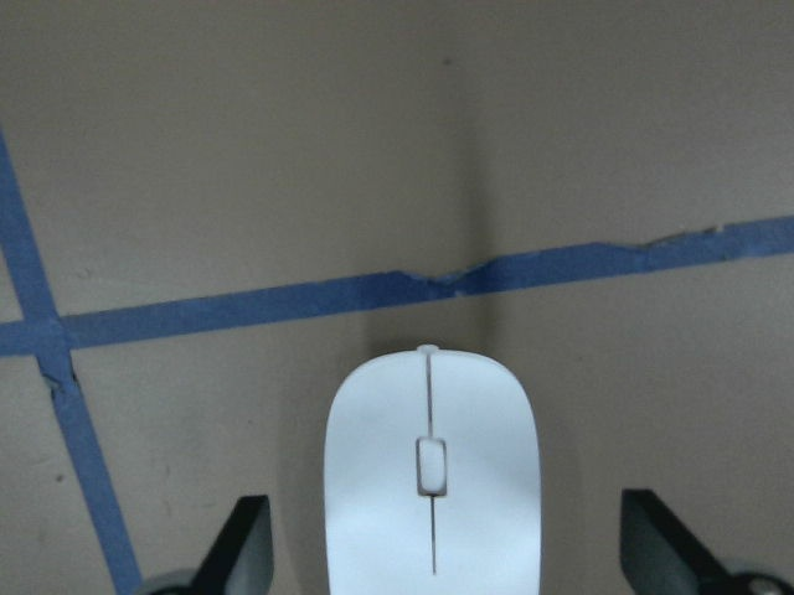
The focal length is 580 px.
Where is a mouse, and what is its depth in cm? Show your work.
Location: (431, 465)
Endpoints: (324, 469), (540, 469)
Size in pixels = 540 - 324 = 216 px
True size ≈ 5.6 cm
Distance = focal length × true size / size in pixels = 580 × 5.6 / 216 = 15.0 cm
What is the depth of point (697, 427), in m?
0.17
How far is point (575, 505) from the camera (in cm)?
17.5
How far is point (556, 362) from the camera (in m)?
0.16
